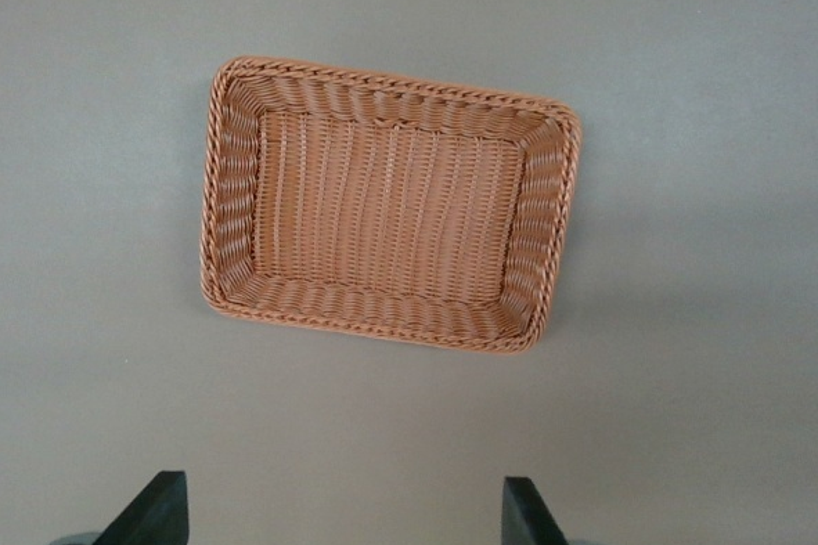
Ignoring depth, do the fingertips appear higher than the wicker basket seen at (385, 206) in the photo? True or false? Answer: False
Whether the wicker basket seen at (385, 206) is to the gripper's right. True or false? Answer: True
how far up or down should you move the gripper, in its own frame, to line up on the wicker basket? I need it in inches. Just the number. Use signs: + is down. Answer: -5.1
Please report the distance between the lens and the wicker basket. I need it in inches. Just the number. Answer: 22.3
